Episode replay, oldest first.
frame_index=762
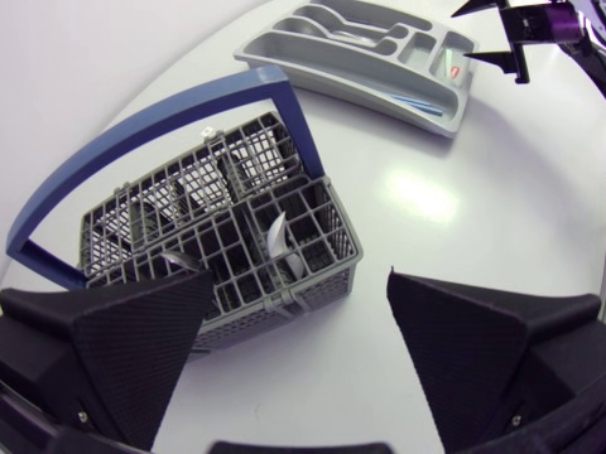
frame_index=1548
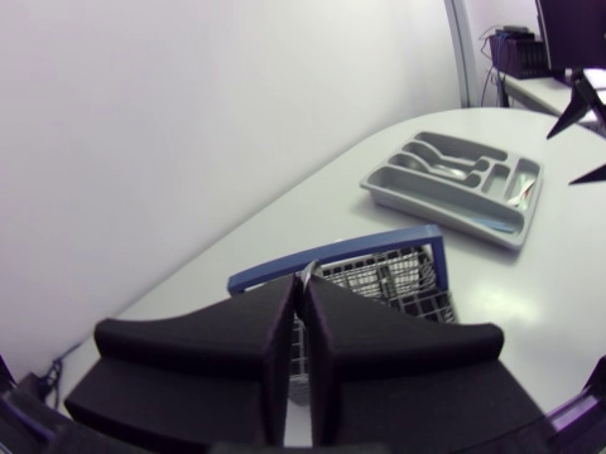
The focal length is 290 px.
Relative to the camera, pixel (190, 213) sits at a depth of 648 millimetres.
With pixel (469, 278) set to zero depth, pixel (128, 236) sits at 164 millimetres.
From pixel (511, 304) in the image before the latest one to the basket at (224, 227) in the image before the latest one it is 174 millimetres.
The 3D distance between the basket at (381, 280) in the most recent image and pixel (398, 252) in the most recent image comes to 45 millimetres.
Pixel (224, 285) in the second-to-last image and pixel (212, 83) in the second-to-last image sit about 116 millimetres from each other.
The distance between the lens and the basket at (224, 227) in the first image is 191 millimetres.
